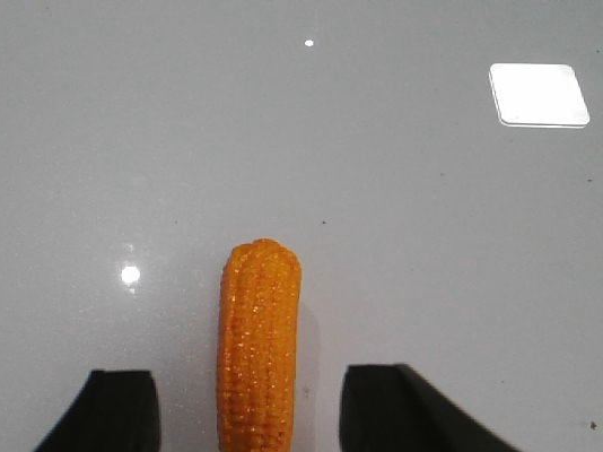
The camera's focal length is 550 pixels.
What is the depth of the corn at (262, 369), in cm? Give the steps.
Real size ≈ 4.0 cm
Edge pixels: (217, 367), (296, 371)
Size in pixels = √((296 - 217)² + (371 - 367)²) = 79 px
Distance = focal length × real size / size in pixels = 550 × 4.0 / 79 = 27.8 cm
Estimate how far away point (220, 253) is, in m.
0.357
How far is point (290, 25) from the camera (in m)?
0.482
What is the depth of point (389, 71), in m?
0.446
